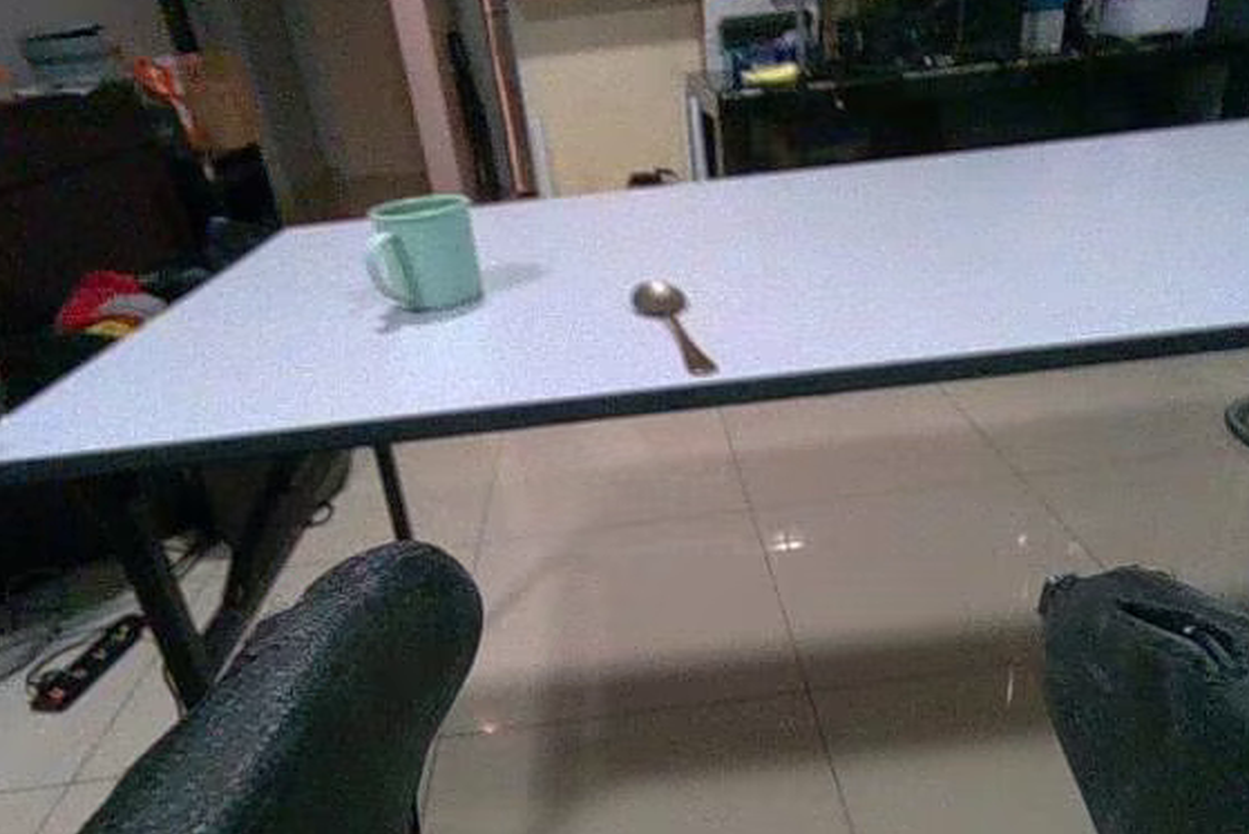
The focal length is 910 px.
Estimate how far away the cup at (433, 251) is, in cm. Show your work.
Real span ~ 7.7 cm
Edges: (368, 263), (471, 245)
Span in pixels = sqrt((471 - 368)**2 + (263 - 245)**2) = 105 px
Distance from the camera = focal length * real span / span in pixels = 910 * 7.7 / 105 = 66.7 cm
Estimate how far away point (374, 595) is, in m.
0.087
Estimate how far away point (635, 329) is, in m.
0.611
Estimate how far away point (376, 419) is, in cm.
52.5
